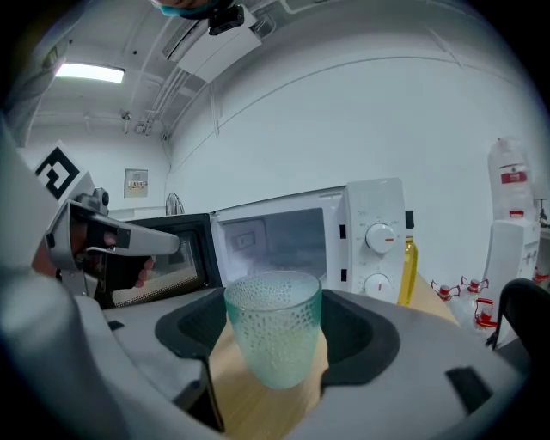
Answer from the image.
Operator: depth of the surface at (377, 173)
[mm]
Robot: 602 mm
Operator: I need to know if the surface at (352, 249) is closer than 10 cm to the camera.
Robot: no
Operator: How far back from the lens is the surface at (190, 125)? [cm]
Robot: 156.5 cm
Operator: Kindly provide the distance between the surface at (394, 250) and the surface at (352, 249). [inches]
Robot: 2.3 in
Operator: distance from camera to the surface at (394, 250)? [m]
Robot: 0.136 m
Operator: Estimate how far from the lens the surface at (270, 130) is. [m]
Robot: 0.925 m
